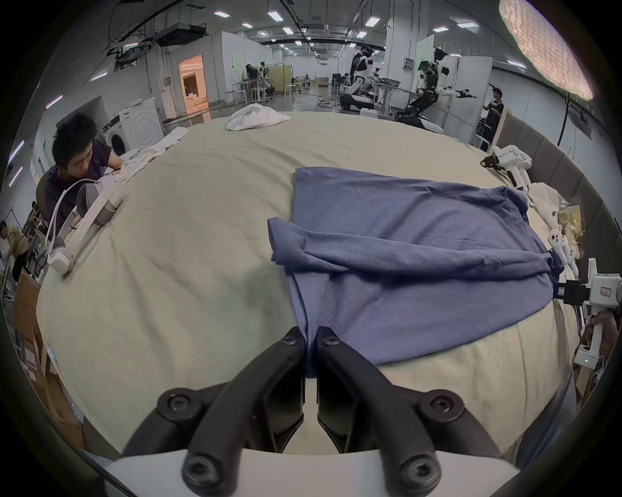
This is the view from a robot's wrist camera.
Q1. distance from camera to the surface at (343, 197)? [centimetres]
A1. Around 25.1 cm.

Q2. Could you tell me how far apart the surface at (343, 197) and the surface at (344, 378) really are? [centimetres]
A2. Around 22.9 cm.

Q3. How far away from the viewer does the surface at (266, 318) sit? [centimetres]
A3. Around 15.2 cm.

